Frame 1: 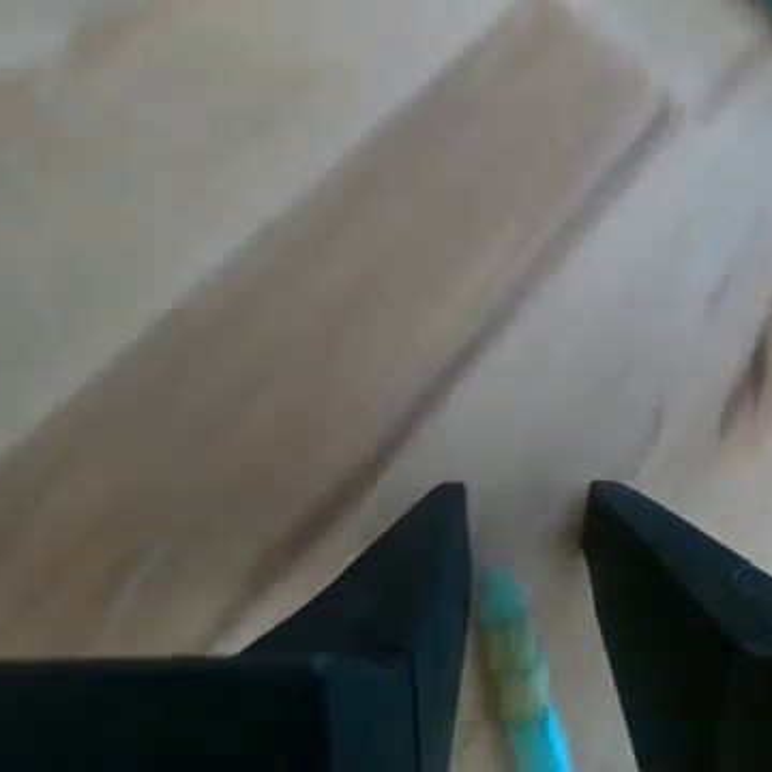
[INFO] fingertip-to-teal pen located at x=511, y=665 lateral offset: Left 3 mm.
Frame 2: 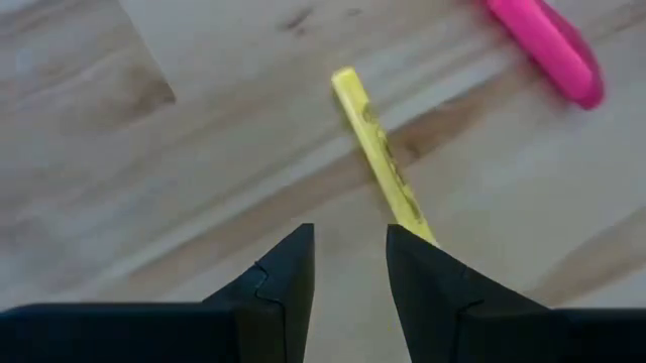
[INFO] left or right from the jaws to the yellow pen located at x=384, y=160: Right.
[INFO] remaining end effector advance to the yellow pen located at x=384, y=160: 25 mm.
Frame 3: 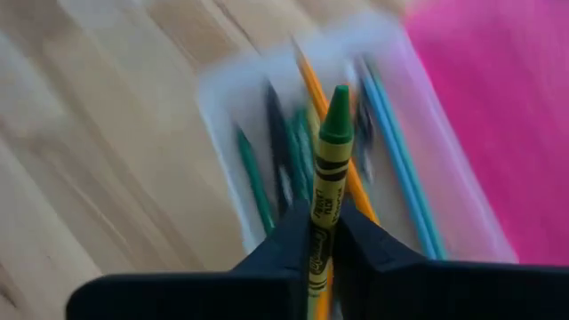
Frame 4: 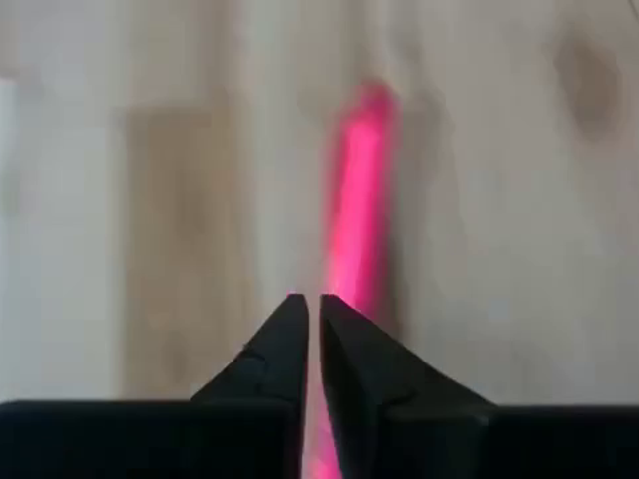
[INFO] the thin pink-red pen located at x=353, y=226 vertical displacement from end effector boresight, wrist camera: Up 15 mm.
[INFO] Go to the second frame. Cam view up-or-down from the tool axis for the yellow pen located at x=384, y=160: Up.
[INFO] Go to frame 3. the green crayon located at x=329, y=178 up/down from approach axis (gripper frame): Up 26 mm.
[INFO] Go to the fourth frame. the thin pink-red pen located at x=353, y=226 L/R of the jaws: Right.
